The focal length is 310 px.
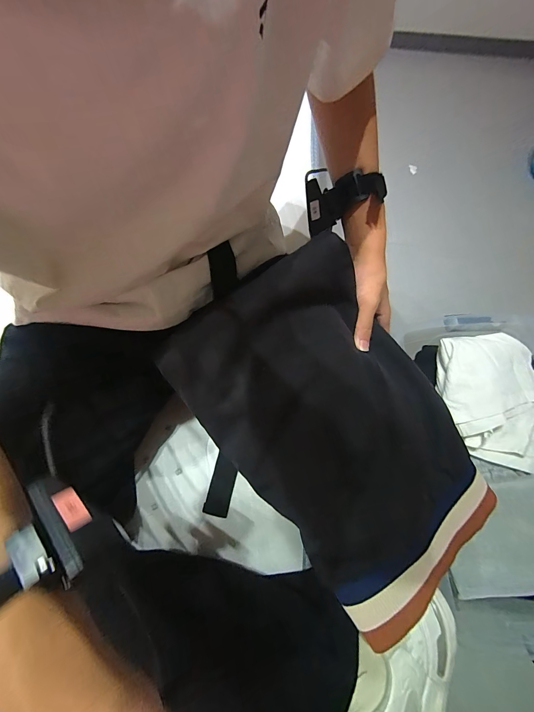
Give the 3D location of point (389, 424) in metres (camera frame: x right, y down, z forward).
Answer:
(0.132, 0.074, 0.330)

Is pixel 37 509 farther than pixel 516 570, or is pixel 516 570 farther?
pixel 516 570

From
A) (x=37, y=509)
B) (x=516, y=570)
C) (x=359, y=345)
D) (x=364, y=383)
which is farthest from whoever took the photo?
(x=516, y=570)

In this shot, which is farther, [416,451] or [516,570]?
[516,570]

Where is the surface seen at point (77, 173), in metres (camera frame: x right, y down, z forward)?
(-0.123, -0.118, 0.198)

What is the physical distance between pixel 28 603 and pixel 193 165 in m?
0.291

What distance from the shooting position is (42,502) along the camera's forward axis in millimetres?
190

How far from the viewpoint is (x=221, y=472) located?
0.420 meters

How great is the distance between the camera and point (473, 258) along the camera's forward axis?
1705mm

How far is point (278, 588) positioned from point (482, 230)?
2075 millimetres

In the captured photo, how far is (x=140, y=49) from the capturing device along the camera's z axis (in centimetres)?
15.4

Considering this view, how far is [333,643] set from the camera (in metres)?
0.327

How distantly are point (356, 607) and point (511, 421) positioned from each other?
532mm

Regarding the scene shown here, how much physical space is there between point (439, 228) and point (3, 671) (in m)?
2.263

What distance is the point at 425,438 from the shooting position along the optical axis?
1.104 feet

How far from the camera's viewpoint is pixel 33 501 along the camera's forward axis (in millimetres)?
192

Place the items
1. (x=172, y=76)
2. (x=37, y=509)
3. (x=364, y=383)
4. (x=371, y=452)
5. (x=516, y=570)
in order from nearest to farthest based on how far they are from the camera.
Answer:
(x=172, y=76), (x=37, y=509), (x=371, y=452), (x=364, y=383), (x=516, y=570)

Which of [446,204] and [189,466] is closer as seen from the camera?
[189,466]

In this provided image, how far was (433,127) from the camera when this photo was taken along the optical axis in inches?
72.77

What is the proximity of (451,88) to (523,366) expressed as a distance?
193.6 cm

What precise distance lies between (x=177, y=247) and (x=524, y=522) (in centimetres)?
80.8

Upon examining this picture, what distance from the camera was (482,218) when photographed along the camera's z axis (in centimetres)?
172.9

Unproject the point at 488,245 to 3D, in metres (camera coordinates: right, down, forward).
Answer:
(1.203, -0.599, 1.660)
